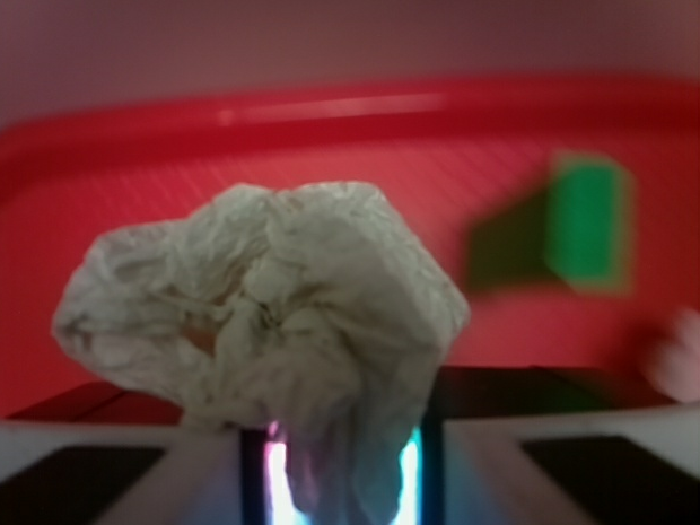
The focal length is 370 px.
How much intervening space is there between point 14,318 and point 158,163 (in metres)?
0.101

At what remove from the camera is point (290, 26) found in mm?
155

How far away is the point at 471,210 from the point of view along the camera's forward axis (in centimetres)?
16.5

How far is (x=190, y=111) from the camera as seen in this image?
149 millimetres

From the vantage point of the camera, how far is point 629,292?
16.6 cm

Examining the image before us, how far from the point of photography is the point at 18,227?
0.156 meters

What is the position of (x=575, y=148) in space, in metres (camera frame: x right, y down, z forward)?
(0.102, -0.052, 0.169)

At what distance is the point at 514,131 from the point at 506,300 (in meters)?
0.075

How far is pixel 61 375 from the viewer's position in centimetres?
15.3

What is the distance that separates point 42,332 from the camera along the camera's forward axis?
0.506ft

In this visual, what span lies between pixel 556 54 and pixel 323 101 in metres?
0.105

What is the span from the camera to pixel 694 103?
0.160 m

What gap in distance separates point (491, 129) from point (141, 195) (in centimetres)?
15.8

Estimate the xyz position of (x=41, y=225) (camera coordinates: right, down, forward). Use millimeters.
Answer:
(-143, -17, 157)

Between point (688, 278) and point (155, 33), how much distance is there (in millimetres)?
268

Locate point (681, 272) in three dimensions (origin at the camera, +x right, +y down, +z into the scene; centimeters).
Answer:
(15.5, 0.5, 16.8)

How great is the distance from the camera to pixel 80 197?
0.159 m

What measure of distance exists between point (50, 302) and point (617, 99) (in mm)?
270
